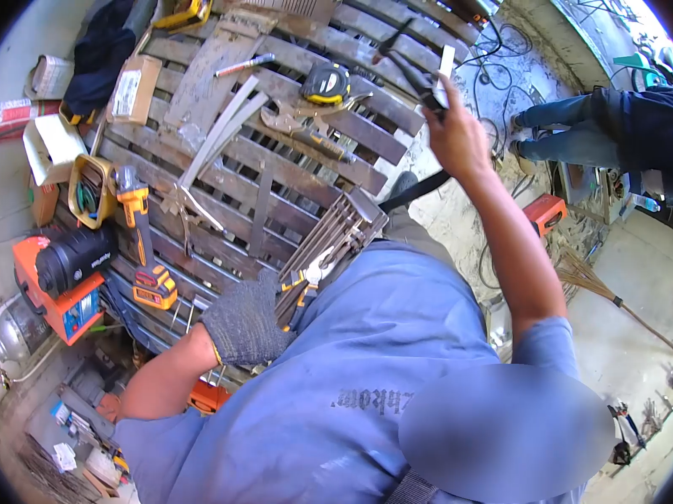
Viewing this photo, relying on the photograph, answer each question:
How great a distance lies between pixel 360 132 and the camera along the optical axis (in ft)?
1.570

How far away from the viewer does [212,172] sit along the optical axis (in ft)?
1.630

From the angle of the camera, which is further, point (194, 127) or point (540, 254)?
point (194, 127)

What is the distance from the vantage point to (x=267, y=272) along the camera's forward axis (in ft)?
1.155

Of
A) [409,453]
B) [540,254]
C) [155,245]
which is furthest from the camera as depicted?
[155,245]

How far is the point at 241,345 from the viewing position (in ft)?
0.906

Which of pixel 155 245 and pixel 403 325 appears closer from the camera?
pixel 403 325

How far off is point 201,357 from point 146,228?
0.428m

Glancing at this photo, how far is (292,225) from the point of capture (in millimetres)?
546

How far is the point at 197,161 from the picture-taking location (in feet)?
1.578

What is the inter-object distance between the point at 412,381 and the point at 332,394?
0.081 m

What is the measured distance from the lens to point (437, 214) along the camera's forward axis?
143.9cm

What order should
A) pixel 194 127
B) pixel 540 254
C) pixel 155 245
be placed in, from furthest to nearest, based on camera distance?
pixel 155 245, pixel 194 127, pixel 540 254

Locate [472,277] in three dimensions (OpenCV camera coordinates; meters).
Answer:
(0.915, 0.170, 1.565)

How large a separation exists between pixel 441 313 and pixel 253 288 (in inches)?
9.39

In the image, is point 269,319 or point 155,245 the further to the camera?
point 155,245

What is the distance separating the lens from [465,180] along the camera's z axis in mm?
333

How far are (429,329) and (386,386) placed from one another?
8.7 centimetres

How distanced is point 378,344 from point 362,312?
0.047 meters

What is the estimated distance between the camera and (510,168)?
1321mm

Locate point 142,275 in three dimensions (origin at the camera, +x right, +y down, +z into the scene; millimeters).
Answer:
(-482, 56, 509)

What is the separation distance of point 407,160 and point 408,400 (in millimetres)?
1316

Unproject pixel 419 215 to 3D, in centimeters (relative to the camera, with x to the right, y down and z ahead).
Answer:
(47.6, -21.1, 142.3)
